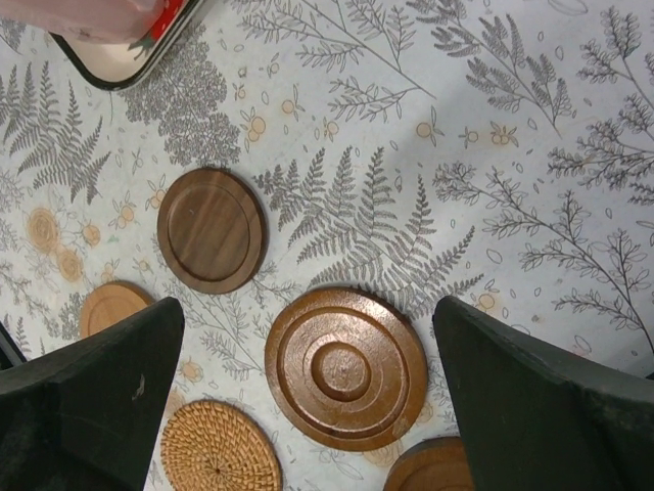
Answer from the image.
distance from camera to the point at [79, 218]? A rough figure will do.

I'd estimate 360 mm.

Say how much deeper the point at [233, 408] sits than the point at [614, 86]. A rough figure will do.

The gap is 102 mm.

The point at [525, 257] is it farther from camera than the point at [220, 63]? Answer yes or no.

no

